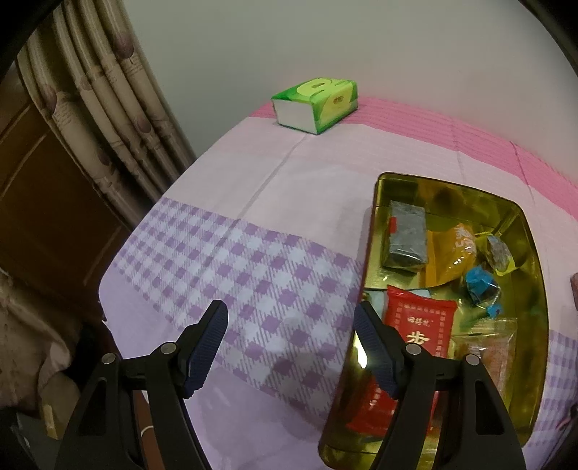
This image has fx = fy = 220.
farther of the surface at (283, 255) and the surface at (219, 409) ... surface at (283, 255)
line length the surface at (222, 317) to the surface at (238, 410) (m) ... 0.103
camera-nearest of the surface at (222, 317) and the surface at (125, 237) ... surface at (222, 317)
